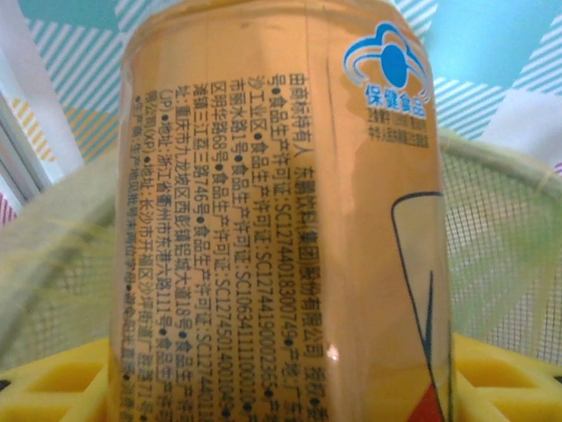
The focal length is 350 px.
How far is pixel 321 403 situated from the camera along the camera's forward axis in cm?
5.0

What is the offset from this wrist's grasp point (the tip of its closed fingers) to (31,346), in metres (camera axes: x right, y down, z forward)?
(-0.074, 0.005, 0.009)

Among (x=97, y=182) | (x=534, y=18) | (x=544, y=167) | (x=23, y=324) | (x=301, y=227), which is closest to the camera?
(x=301, y=227)

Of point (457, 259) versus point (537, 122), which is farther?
point (537, 122)

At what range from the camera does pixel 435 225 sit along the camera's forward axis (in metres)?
0.06

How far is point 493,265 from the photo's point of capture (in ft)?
0.66

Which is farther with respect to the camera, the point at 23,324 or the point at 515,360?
the point at 23,324

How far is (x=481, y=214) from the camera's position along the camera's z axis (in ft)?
0.64

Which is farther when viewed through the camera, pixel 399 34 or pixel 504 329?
pixel 504 329

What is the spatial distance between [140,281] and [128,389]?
18 mm

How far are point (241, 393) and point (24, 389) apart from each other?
0.04 m

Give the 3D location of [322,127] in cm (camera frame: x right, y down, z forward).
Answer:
(0.8, -1.4, 5.6)

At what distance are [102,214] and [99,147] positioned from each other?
12.91 inches

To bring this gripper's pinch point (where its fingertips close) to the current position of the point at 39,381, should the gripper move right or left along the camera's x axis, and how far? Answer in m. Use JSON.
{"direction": "left", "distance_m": 0.044}

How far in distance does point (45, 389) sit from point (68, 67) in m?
0.37

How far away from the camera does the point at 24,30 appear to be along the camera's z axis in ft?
1.04

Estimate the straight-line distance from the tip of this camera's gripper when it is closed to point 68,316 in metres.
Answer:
0.07

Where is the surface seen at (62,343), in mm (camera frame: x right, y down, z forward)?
(-71, 44, 113)

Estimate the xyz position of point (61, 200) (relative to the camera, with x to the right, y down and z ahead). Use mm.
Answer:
(-77, -4, 124)

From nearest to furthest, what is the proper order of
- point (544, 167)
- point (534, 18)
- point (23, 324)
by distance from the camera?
point (23, 324) → point (544, 167) → point (534, 18)

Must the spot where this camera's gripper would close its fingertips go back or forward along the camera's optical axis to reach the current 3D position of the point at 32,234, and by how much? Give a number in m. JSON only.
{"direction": "forward", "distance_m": 0.021}

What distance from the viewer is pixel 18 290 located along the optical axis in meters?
0.10

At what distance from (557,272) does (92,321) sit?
0.716 feet

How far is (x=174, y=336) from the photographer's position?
2.13 inches

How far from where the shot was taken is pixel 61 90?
359mm

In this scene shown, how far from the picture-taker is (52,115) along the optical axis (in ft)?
1.26
